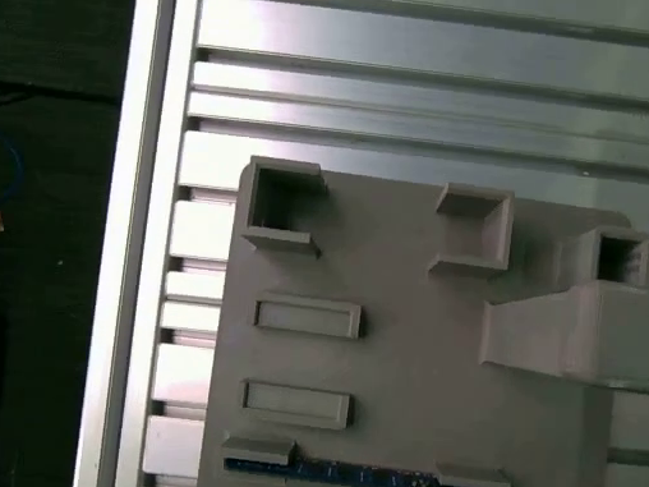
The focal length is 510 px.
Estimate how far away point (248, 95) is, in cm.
28.4
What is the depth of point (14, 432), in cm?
103.7
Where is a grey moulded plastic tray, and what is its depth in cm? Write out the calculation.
Pixel: (438, 336)
Endpoints: (216, 350), (611, 406)
Apparent size = √((611 − 216)² + (406 − 350)²) = 399 px
True size ≈ 21.6 cm
Distance = focal length × true size / apparent size = 510 × 21.6 / 399 = 27.6 cm
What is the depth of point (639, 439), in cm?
28.0
